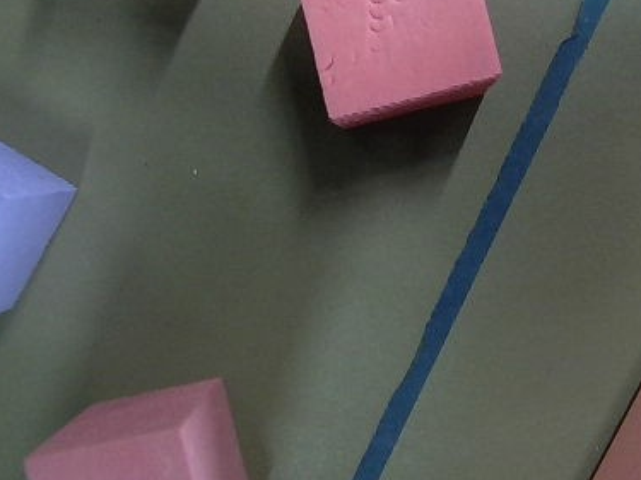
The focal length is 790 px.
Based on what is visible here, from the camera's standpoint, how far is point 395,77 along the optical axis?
0.262 meters

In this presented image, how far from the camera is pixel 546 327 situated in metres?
0.321

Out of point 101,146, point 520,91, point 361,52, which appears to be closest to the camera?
point 361,52

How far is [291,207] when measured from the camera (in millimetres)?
329

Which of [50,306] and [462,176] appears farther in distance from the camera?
[50,306]

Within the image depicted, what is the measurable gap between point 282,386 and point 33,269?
0.382 feet

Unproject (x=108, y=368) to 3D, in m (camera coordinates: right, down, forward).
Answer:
(-0.090, 0.054, 0.345)

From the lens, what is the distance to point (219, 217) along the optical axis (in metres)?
0.333

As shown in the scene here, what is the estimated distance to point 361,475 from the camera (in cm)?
33.7

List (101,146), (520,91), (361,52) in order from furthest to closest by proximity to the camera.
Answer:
1. (101,146)
2. (520,91)
3. (361,52)

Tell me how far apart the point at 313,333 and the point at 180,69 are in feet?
0.404

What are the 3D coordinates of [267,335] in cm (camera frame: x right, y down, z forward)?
(-2.2, 4.0, 33.6)

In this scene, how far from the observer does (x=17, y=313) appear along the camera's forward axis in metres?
0.347

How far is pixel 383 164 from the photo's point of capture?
0.322 meters

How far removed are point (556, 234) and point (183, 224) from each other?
0.505 ft

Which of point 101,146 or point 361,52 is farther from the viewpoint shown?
point 101,146

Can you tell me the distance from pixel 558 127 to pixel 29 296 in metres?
0.232

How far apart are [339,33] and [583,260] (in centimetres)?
13.8

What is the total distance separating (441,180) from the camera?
1.050 ft

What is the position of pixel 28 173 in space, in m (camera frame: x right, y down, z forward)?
(-0.116, -0.027, 0.321)

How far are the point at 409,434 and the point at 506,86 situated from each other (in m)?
0.150

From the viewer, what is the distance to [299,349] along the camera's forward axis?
0.334m

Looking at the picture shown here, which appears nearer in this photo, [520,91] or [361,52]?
[361,52]
